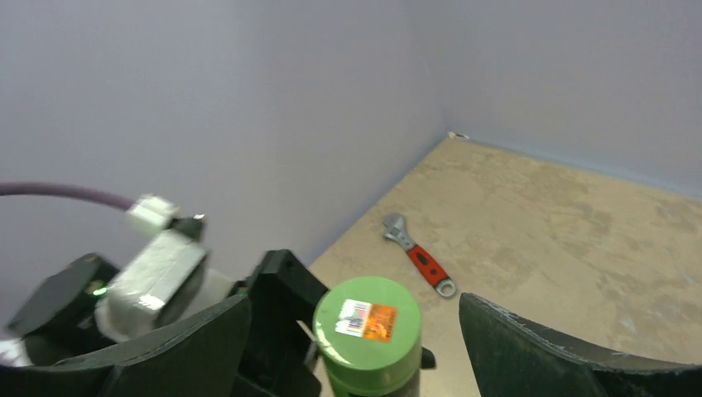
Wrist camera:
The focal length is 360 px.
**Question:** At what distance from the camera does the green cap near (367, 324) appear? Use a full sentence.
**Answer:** Looking through the camera, the green cap near (367, 324) is about 15.7 cm away.

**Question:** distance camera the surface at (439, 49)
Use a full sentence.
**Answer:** The surface at (439, 49) has a depth from the camera of 78.0 cm.

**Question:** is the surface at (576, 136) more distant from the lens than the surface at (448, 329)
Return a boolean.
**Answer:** true

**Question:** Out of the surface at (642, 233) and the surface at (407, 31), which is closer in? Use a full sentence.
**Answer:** Weighing the surface at (642, 233) against the surface at (407, 31) for camera distance, the nearer is the surface at (642, 233).

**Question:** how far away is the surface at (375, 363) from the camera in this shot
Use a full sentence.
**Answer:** From the viewpoint of this photo, the surface at (375, 363) is 14.4 cm away.

